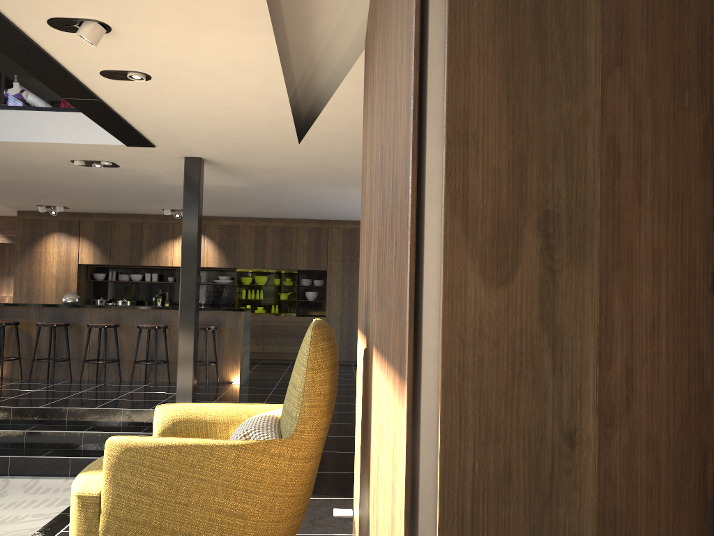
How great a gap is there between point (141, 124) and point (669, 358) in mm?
5194

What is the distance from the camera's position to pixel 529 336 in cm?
118

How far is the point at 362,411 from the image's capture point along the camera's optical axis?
9.01ft

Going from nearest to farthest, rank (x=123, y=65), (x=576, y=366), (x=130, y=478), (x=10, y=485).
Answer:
1. (x=576, y=366)
2. (x=130, y=478)
3. (x=123, y=65)
4. (x=10, y=485)

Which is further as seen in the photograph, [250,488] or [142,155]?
[142,155]

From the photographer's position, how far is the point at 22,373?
27.9ft

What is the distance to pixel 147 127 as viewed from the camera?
18.3 feet

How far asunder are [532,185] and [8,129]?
6.45m

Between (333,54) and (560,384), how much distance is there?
3953 mm

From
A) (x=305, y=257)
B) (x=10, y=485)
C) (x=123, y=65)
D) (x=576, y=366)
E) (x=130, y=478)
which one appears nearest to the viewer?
(x=576, y=366)

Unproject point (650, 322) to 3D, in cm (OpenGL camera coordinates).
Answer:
(57, -9, -119)

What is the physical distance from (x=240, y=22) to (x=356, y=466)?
8.14 ft

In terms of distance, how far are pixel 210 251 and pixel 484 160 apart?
10.8 m

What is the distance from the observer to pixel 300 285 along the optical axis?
12.0 m

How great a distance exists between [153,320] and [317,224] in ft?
13.2

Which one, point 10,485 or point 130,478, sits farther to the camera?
point 10,485

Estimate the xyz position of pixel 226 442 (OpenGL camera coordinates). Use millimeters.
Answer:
(-463, -587, -2192)

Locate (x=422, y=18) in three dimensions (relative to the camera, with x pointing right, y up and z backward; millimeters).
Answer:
(139, 551, -1322)

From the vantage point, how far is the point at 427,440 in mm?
1184

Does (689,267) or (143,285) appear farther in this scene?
(143,285)

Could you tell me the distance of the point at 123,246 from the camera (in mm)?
11467

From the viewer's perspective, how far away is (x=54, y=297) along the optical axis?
1139 centimetres

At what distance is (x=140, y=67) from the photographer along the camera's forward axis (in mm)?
4109
